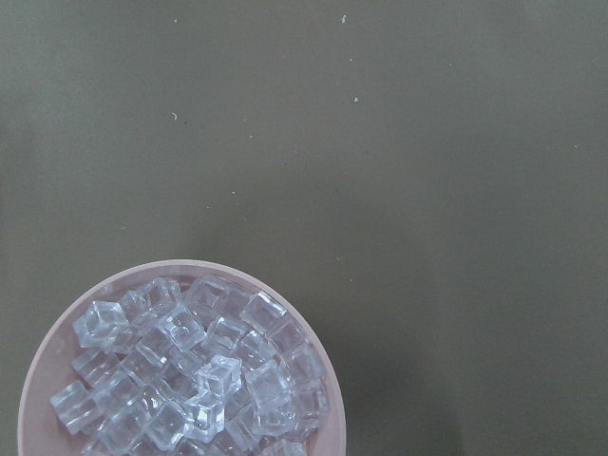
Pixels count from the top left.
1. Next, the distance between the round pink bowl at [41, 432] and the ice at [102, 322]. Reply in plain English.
Just about 0.08 meters.
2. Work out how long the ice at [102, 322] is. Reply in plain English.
Looks like 0.03 meters.
